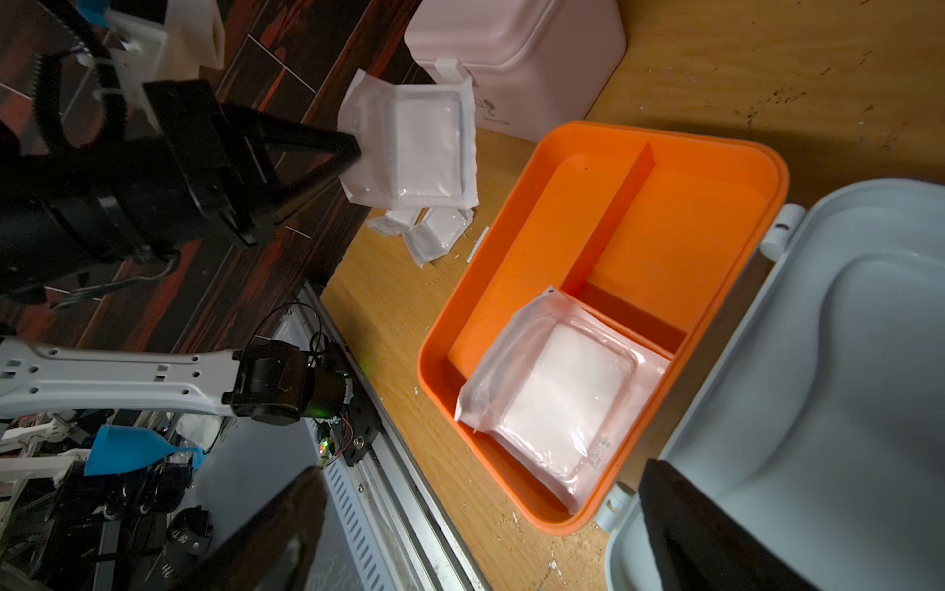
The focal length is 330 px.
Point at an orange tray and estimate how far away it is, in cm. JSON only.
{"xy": [635, 218], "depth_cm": 22.0}
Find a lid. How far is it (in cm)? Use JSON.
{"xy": [808, 440], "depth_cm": 14.6}
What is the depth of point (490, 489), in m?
0.328
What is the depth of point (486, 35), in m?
0.311
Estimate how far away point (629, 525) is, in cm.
16.0
